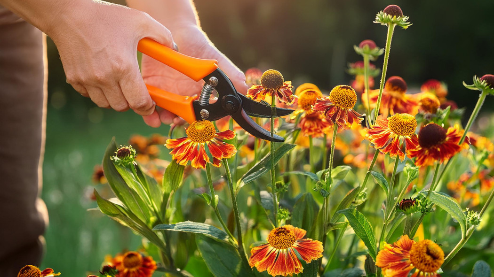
The orange plastic grip at pixel (178, 60) width?
Answer:
Roughly 0.7 inches
how wide would u say the pruning shears is
Answer:
Roughly 2.7 inches
what is distance of the flower stem at pixel (384, 68) to the camera
Answer:
Roughly 25.7 inches
Next, the distance between the orange plastic grip at pixel (178, 60) and the pruning shears at pixel (203, 100).
Answer:
Roughly 2.1 inches
Can u tell how long the pruning shears is
Answer:
Roughly 7.6 inches
